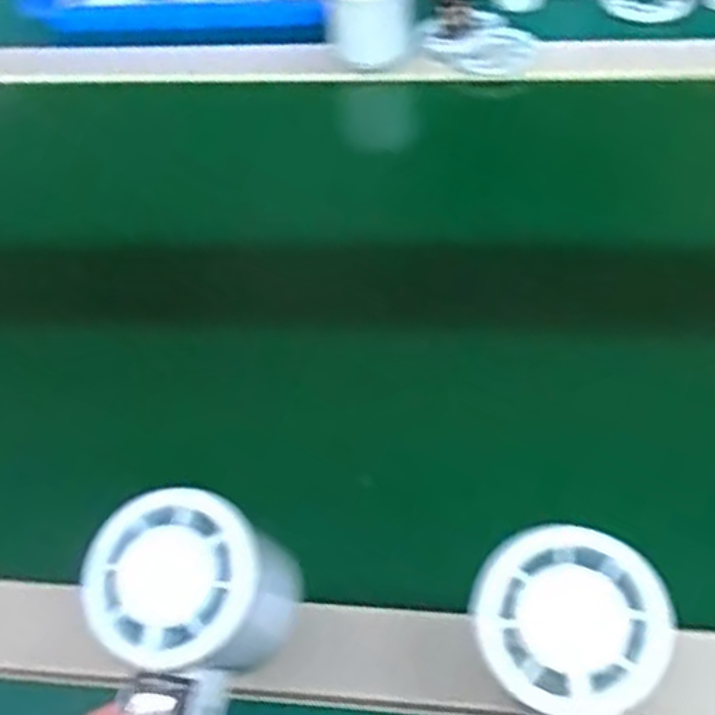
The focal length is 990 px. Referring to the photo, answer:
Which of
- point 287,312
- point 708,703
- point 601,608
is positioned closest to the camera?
point 601,608

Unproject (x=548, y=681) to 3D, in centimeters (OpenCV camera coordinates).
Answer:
(5.8, 9.9, 30.1)

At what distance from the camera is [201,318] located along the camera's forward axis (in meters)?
0.681

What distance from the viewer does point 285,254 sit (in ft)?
2.171

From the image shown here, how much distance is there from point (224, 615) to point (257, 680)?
0.093 m

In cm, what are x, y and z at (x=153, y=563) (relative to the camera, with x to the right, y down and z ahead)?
(-6.7, 6.8, 32.8)

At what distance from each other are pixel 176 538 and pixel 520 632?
11.6 cm

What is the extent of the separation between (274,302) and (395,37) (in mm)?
205

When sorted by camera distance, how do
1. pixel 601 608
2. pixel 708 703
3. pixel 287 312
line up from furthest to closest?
pixel 287 312, pixel 708 703, pixel 601 608

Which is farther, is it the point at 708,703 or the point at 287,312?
the point at 287,312

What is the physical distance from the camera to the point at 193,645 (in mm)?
315

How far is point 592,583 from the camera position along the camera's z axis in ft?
1.017

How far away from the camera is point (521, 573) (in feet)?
1.026

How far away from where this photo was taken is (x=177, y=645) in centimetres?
31.6

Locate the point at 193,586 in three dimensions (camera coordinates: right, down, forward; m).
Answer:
(-0.053, 0.074, 0.320)

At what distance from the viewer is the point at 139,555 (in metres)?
0.330

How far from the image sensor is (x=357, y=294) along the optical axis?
67.8 cm

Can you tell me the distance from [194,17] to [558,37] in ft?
0.908

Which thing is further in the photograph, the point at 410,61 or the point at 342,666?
the point at 410,61

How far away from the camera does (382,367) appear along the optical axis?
0.709m

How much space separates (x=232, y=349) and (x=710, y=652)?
1.313 feet

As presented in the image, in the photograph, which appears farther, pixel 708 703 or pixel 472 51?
pixel 472 51

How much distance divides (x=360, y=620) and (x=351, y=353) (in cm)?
31.3
